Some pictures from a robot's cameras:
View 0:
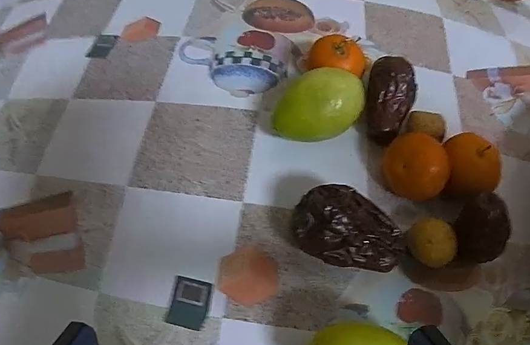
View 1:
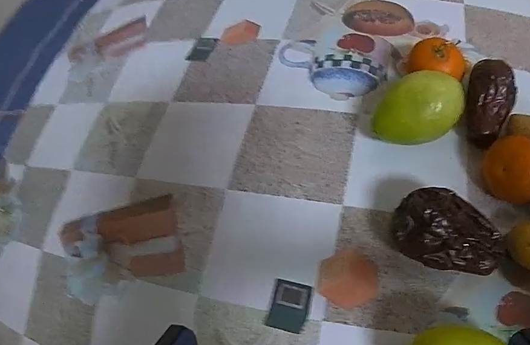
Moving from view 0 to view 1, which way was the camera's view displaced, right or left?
left
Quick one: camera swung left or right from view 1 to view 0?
right
